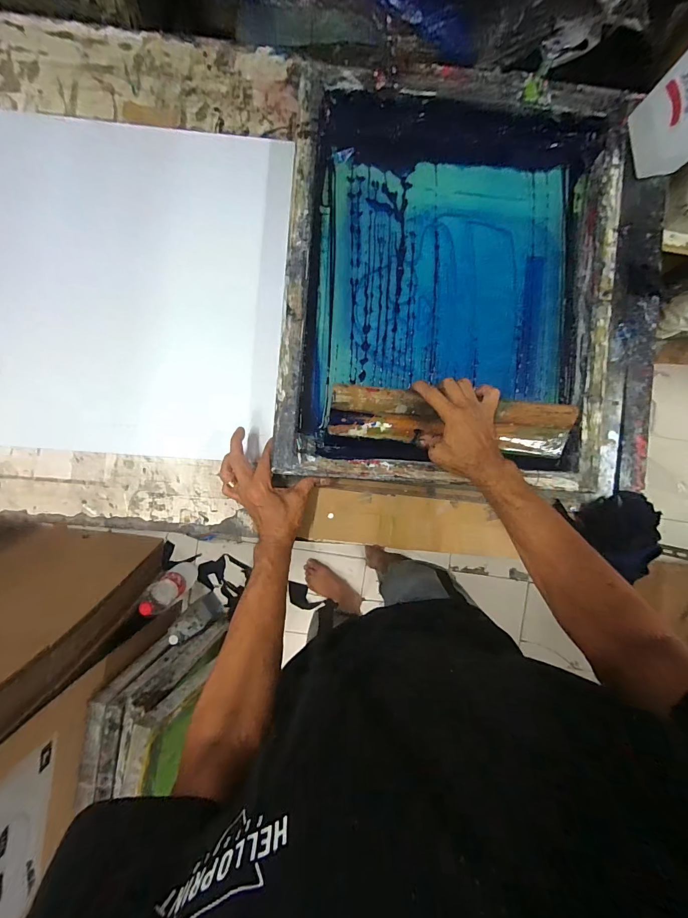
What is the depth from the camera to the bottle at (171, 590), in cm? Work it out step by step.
Opposite edges: (138, 613), (196, 564)
Real span parallel to the image plane ≈ 23.4 cm
Span in pixels = √((196 − 138)² + (613 − 564)²) = 76 px
Focal length ≈ 380 px
Depth = focal length × real span ÷ span in pixels = 380 × 23.4 ÷ 76 = 117.0 cm
